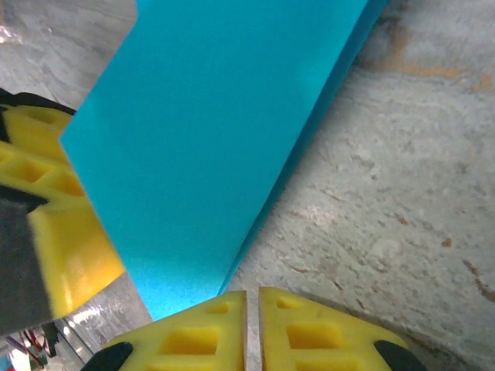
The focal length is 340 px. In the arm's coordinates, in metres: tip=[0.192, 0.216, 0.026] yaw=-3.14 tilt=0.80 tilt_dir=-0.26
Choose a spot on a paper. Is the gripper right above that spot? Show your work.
Paper: at (261, 87)
Spot straight below the gripper: (284, 285)
Offset right in the image ≈ 0.004 m
Offset up in the image ≈ 0.057 m
Image right, in the arm's axes = (cos(yaw), sin(yaw)) = (cos(-3.14), sin(-3.14)) = (-1.000, -0.002)
Image up, in the arm's axes = (-sin(yaw), cos(yaw)) = (0.002, -1.000)
Move = offset right · image right + offset up · image up = 0.004 · (-1.000, -0.002) + 0.057 · (0.002, -1.000) = (-0.004, -0.057) m
New position = tip + move = (0.192, 0.216) + (-0.004, -0.057) = (0.188, 0.159) m
Length of the move = √((-0.004)² + (-0.057)²) = 0.057 m
Lined up (within 0.02 m)? 0.057 ≥ 0.02, so no
